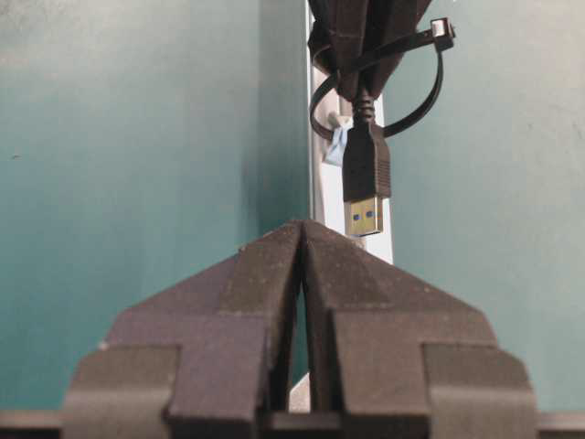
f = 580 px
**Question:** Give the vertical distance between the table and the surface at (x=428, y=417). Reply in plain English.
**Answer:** Relative to the table, the height of the surface at (x=428, y=417) is 7 inches.

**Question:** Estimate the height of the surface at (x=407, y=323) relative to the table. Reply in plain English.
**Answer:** The surface at (x=407, y=323) is 7 inches above the table.

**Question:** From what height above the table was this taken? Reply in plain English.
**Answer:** The lens's height over the table is 9 inches.

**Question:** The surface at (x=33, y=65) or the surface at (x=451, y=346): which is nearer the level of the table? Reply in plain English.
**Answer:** The one that's lower is the surface at (x=33, y=65).

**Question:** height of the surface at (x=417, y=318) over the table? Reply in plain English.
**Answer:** Measured up from the table, the surface at (x=417, y=318) is at 7 inches.

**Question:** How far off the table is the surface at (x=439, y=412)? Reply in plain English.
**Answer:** Measured up from the table, the surface at (x=439, y=412) is at 7 inches.

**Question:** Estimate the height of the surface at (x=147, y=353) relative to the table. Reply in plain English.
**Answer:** Measured up from the table, the surface at (x=147, y=353) is at 7 inches.

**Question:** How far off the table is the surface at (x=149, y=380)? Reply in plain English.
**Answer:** Measured up from the table, the surface at (x=149, y=380) is at 7 inches.

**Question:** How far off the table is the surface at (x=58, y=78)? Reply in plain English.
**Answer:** Relative to the table, the height of the surface at (x=58, y=78) is 0 inches.

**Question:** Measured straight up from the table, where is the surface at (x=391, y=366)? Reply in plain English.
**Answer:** Relative to the table, the height of the surface at (x=391, y=366) is 7 inches.

